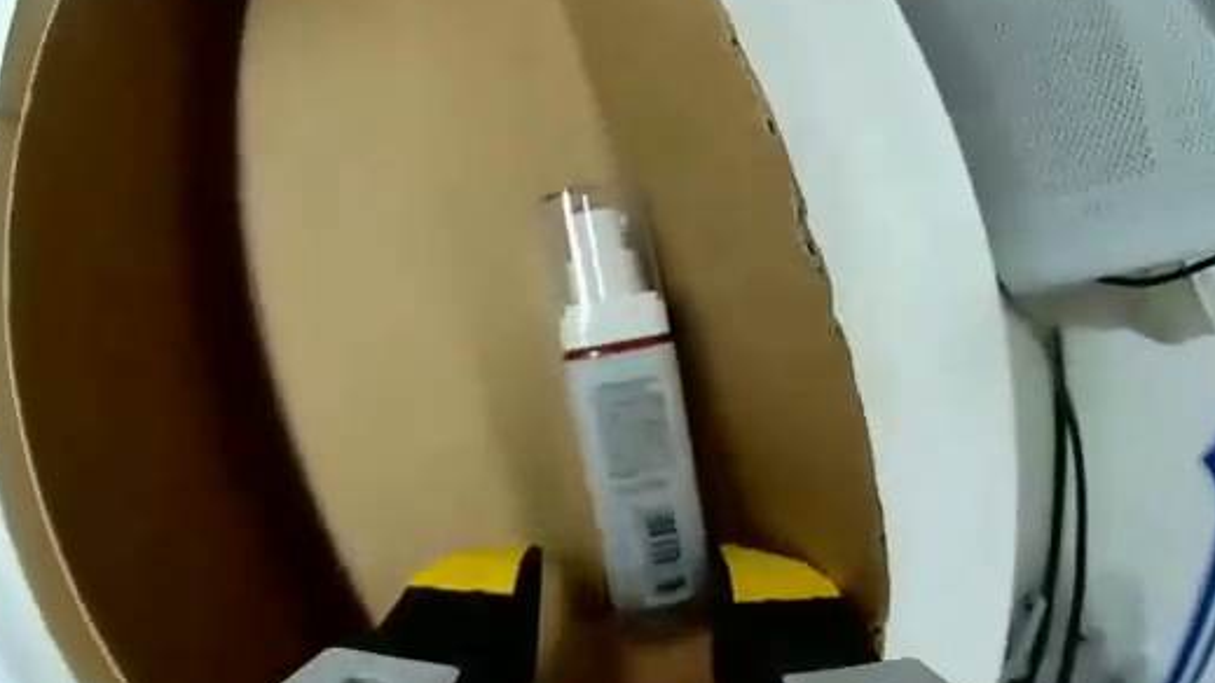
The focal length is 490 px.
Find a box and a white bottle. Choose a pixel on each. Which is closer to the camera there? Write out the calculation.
Box: pixel (406, 3), depth ≈ 13.7 cm
White bottle: pixel (614, 323), depth ≈ 11.2 cm
Comparison: 11.2 < 13.7
Closer to the camera: white bottle
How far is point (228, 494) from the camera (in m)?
0.104
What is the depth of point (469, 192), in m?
0.137
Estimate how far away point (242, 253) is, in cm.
12.5
